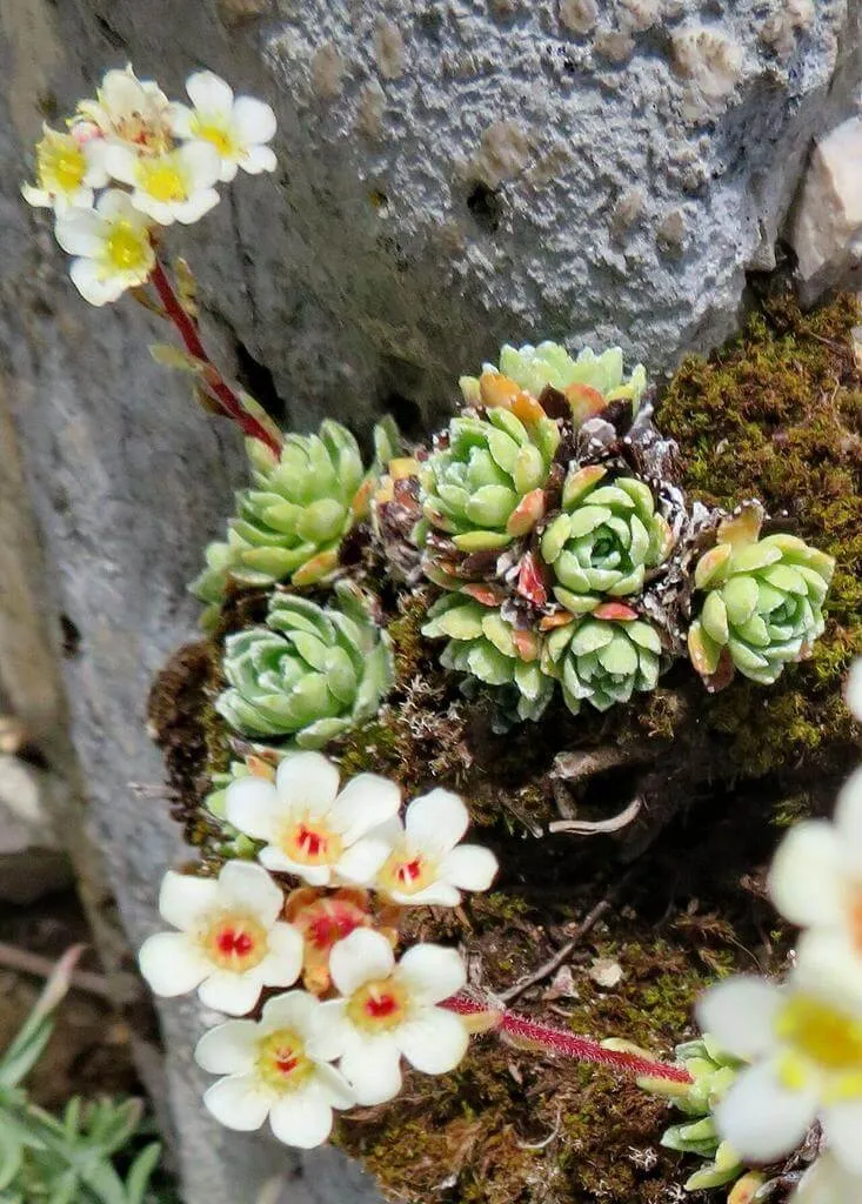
(1) Depth-wise, which is further back, the green succulent rosette at pixel [293, 510] or the flower petal at pixel [764, 1115]?
Solution: The green succulent rosette.
(2) The pale green rosette at pixel [562, 370] — depth? Round it.
Solution: 13 centimetres.
